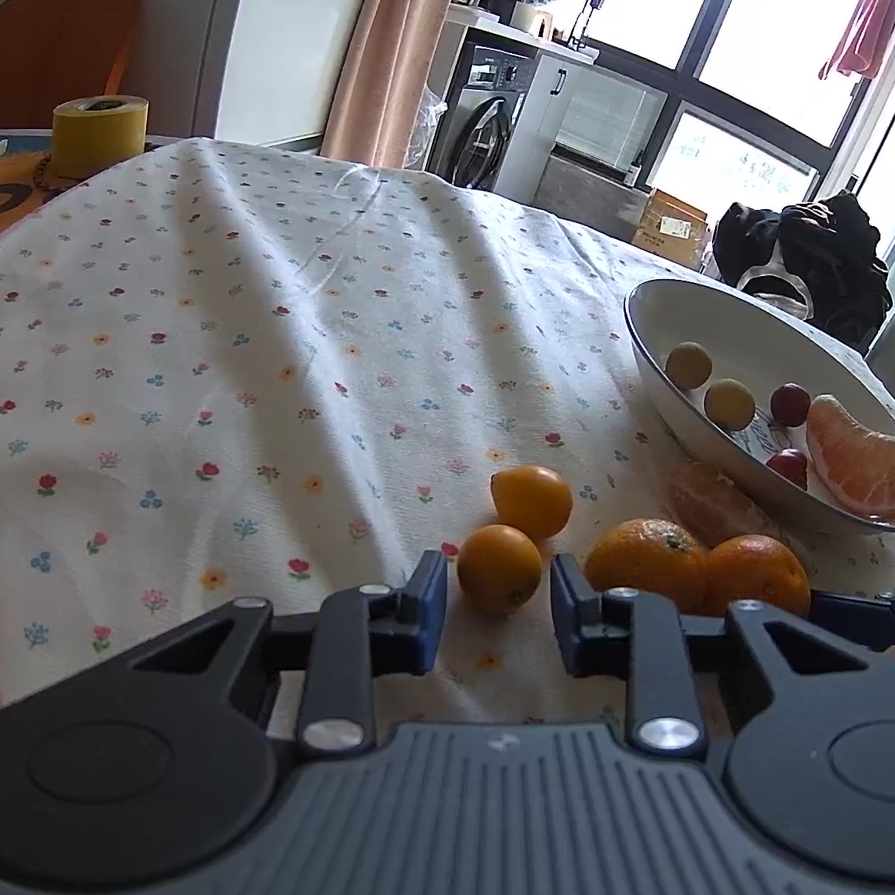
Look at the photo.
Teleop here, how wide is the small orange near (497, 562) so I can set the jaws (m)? roughly 0.025 m
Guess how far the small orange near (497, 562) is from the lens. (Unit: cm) roughly 15.7 cm
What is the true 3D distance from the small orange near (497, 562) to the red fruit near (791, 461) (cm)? roughly 16.2 cm
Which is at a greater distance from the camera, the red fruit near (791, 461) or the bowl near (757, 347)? the bowl
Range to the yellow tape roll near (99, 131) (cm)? roughly 29.0 cm
